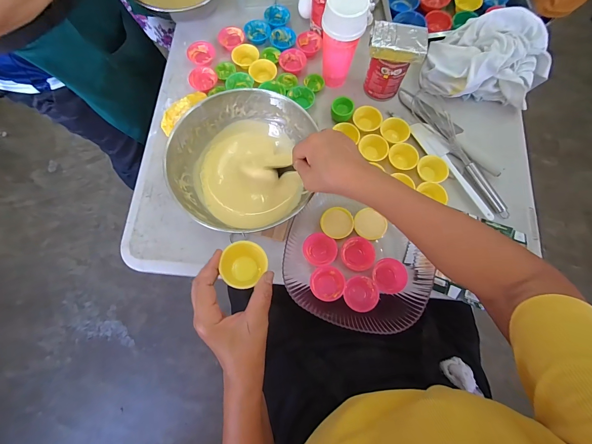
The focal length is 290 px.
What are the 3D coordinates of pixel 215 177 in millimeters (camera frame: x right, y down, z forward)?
(-139, -76, 494)

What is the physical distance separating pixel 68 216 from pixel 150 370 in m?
0.784

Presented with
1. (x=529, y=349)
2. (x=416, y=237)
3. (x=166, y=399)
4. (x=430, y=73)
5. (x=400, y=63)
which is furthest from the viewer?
(x=166, y=399)

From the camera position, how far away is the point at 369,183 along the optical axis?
1.124ft

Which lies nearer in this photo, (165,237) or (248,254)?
(248,254)

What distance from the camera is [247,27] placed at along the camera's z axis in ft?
2.063

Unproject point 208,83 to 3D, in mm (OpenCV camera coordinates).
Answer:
(-187, -295, 610)

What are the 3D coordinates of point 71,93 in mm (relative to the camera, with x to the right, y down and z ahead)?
(-454, -260, 578)

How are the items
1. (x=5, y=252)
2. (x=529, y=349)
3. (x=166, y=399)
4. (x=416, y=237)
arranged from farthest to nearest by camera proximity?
(x=5, y=252) > (x=166, y=399) > (x=416, y=237) > (x=529, y=349)

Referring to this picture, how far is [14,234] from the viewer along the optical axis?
4.089ft

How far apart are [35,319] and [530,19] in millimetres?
1804

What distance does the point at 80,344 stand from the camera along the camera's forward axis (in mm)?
1130

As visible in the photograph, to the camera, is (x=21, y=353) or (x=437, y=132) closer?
(x=437, y=132)

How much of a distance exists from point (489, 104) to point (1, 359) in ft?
5.872

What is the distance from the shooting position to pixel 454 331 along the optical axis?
521 mm

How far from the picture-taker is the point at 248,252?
0.345 metres

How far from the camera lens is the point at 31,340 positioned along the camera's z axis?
114.1 centimetres

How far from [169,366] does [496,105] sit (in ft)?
4.242

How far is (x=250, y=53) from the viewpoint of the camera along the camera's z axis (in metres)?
0.613

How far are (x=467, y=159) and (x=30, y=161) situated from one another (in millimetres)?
1848

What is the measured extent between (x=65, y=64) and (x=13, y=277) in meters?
1.160

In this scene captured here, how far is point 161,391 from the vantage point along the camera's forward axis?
3.521ft

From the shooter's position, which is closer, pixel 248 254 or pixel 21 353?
pixel 248 254
